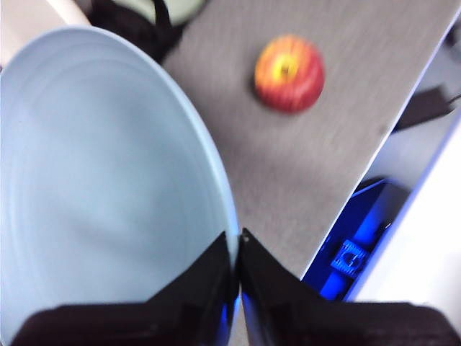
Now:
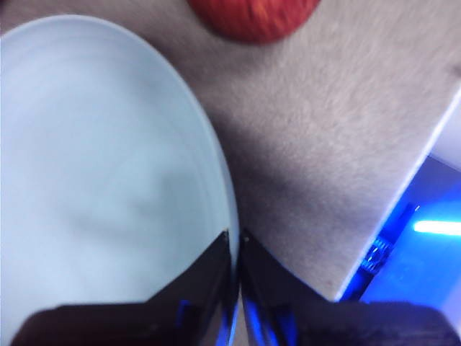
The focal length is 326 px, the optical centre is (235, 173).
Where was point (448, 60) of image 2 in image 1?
[376, 124]
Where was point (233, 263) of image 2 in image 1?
on the gripper
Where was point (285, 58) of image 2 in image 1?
[302, 121]
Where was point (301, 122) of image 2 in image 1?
[310, 151]
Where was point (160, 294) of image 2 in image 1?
on the gripper
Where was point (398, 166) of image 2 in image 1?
[355, 171]
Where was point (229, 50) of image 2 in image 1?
[274, 115]
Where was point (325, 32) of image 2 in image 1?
[321, 109]
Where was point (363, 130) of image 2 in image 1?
[339, 155]
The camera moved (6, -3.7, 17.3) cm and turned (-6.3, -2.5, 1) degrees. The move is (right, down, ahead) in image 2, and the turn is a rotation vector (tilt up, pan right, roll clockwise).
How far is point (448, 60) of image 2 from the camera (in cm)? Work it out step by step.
Same point in image 1: (376, 124)
Lens distortion: small
With the camera's turn undone = (376, 124) rotated by (6.3, 2.5, -1) degrees = (396, 82)
Disparity in x = 396 − 448 = -52 px
Pixels from centre = 396 − 235 = 161 px
Depth = (focal length × move right − pixels from centre × move ahead) / disparity = (326 × 6 − 161 × 17.3) / (-52) = (1956 − 2785.3) / (-52) = -829.3 / (-52) = 15.9 cm
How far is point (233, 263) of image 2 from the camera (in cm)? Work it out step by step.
Same point in image 1: it moves with the camera, so can't triangulate
Depth ≈ 11.8 cm
